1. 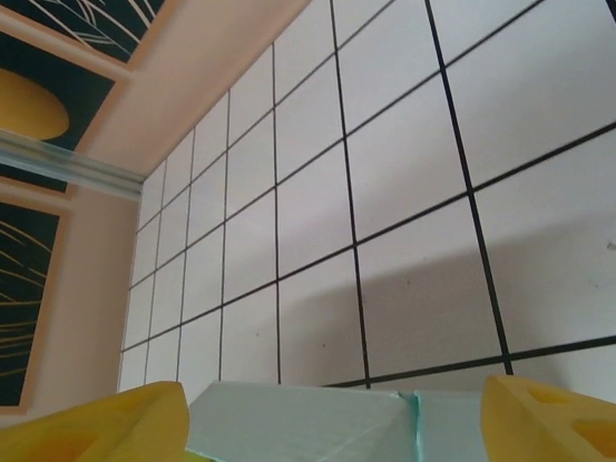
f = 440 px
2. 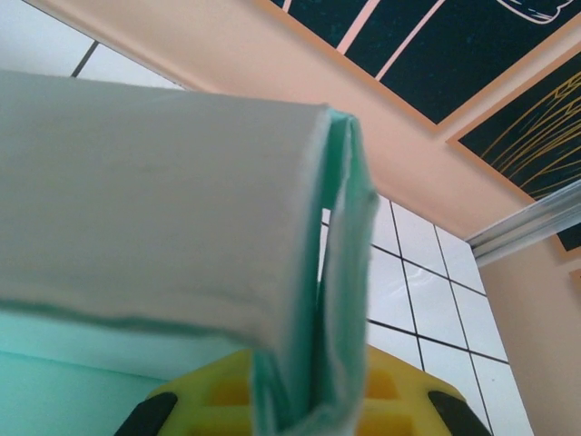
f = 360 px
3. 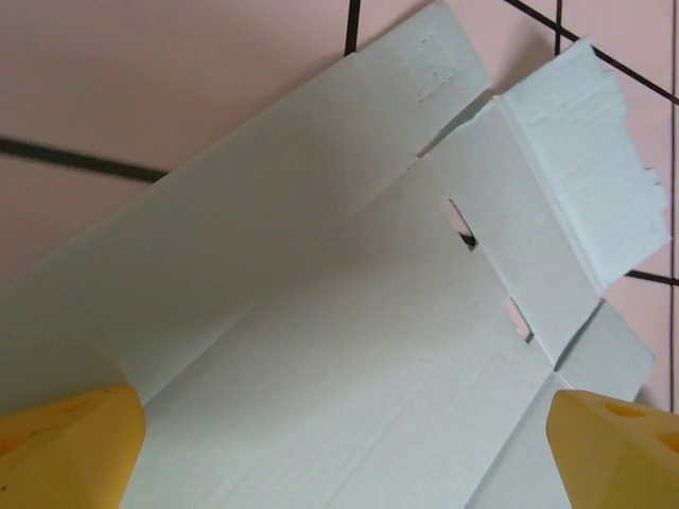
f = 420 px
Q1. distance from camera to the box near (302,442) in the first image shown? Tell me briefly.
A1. Close to 15.2 centimetres.

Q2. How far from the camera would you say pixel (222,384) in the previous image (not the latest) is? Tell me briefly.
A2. Roughly 7.0 centimetres from the viewpoint.

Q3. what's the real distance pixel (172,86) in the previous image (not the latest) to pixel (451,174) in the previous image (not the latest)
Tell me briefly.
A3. Roughly 39.5 centimetres.

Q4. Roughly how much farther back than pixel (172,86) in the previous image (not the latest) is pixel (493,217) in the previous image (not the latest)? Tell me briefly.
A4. Pixel (493,217) in the previous image (not the latest) sits 23.1 centimetres further back.

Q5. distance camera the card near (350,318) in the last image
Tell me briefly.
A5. It's about 12.4 centimetres away.

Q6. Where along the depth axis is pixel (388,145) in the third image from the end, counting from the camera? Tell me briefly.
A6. Around 33.5 centimetres.

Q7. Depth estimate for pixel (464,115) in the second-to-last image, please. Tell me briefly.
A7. Somewhere near 44.3 centimetres.

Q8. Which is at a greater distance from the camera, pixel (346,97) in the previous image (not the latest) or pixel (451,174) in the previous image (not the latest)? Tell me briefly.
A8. Pixel (451,174) in the previous image (not the latest) is further away.

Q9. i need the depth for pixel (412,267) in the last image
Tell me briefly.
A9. Close to 13.6 centimetres.

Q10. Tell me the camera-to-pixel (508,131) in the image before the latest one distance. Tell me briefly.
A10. It's roughly 46.0 centimetres from the lens.

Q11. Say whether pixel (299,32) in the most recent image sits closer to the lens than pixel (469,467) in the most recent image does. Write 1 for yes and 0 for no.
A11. 1

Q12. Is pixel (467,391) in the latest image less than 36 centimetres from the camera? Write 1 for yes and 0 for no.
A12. 1

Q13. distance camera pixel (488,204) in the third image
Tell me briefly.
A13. Looks like 15.5 centimetres.

